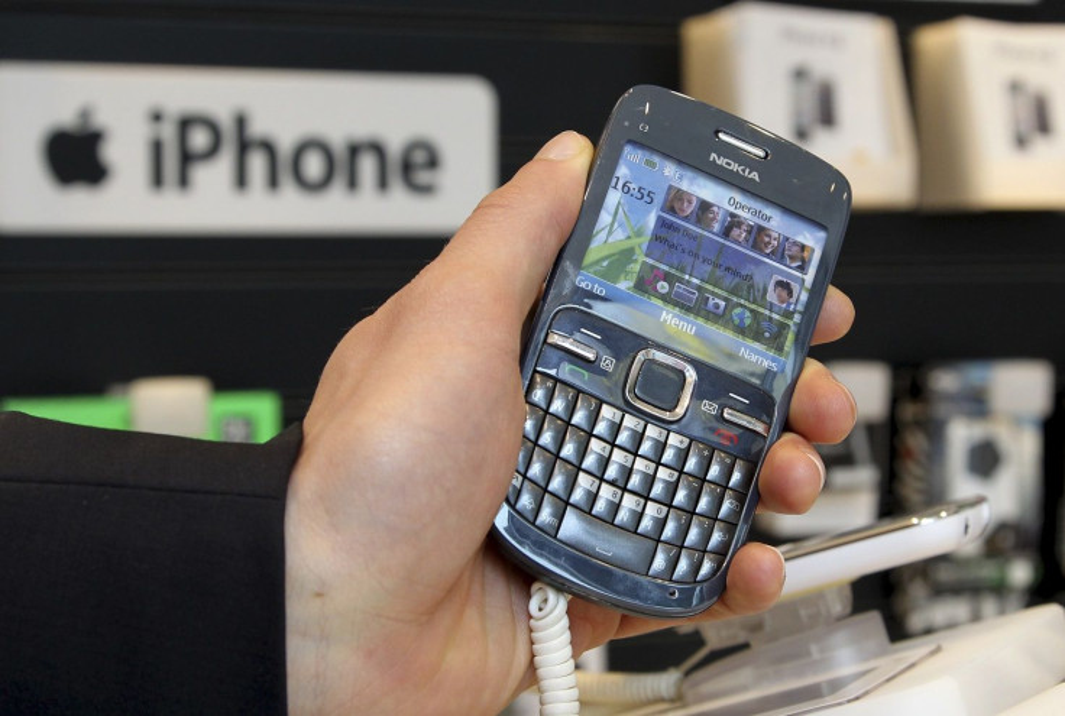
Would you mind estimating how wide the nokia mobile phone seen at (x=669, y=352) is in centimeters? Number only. 5.9
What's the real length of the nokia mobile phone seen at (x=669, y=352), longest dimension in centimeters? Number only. 11.2
